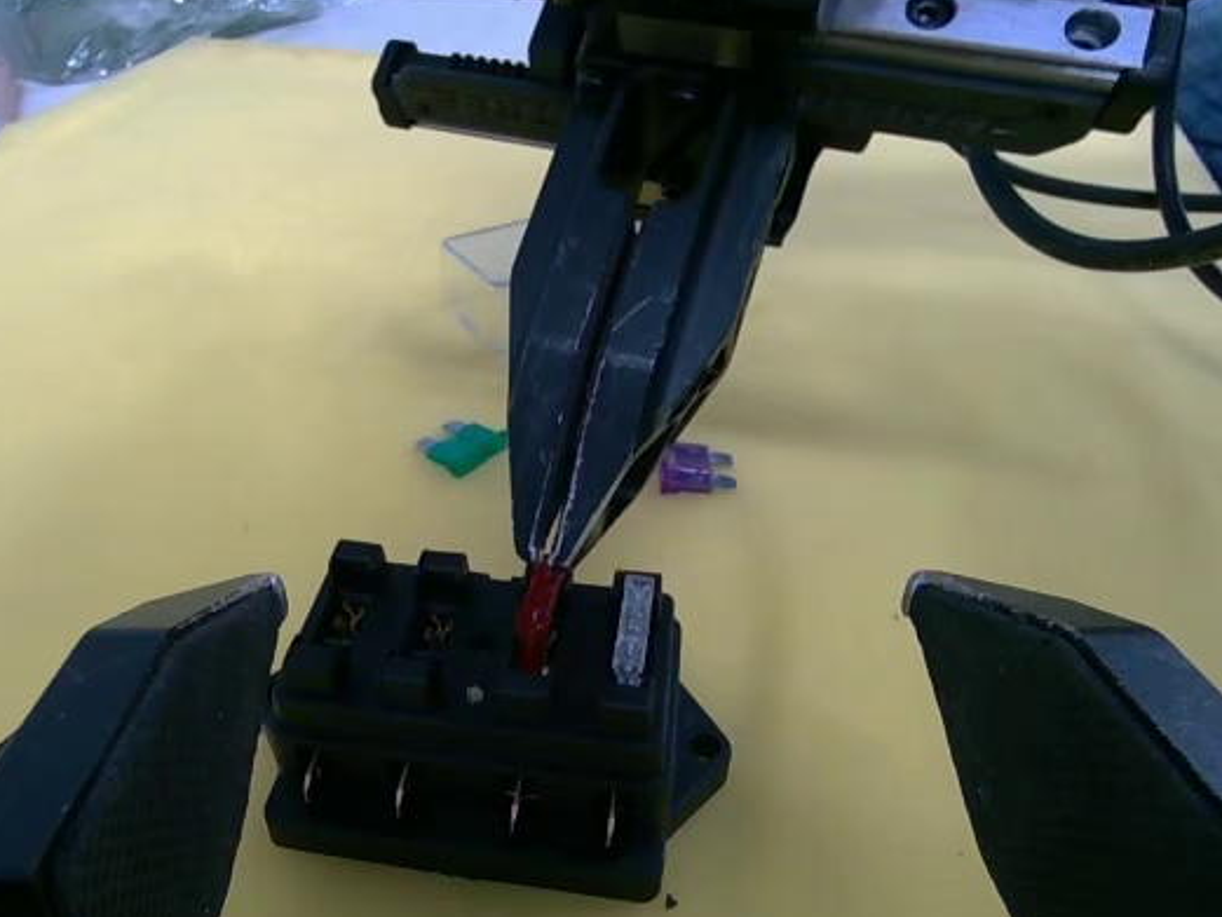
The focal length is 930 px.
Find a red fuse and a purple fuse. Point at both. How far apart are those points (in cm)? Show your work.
Red fuse: pixel (540, 601), depth ≈ 13.5 cm
Purple fuse: pixel (686, 472), depth ≈ 21.7 cm
Offset across the image ≈ 4.4 cm
Depth offset = 21.7 − 13.5 = 8.2 cm
Total distance = √(offset across the image² + depth offset²) = √(4.4² + 8.2²) = 9.3 cm
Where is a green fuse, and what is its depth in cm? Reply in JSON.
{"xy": [467, 444], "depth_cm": 23.2}
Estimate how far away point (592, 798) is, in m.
0.139
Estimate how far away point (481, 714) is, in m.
0.134
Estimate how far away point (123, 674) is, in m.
0.071
